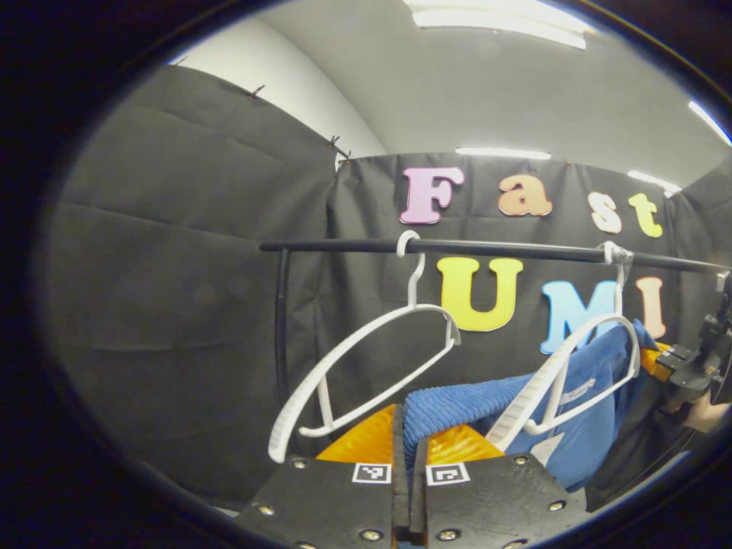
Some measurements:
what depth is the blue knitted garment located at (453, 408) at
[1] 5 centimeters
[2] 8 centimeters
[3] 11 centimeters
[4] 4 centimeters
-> [3] 11 centimeters
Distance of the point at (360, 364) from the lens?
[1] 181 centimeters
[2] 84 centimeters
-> [2] 84 centimeters
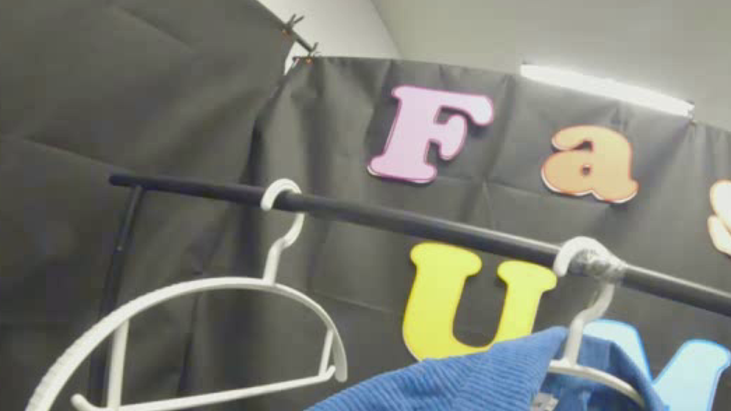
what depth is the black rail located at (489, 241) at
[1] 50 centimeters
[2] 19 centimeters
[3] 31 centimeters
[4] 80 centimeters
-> [3] 31 centimeters
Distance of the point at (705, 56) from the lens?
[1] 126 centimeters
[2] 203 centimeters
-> [2] 203 centimeters
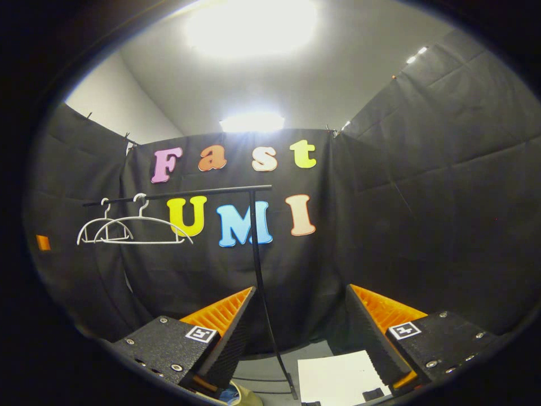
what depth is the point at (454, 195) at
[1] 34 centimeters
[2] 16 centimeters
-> [1] 34 centimeters
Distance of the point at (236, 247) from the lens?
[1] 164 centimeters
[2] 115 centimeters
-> [2] 115 centimeters
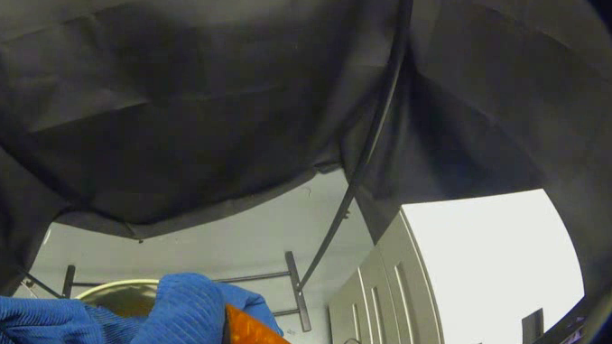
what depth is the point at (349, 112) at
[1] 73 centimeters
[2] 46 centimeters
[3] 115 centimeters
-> [3] 115 centimeters
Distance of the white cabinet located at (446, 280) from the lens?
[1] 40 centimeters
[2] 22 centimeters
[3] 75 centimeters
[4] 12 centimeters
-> [1] 40 centimeters
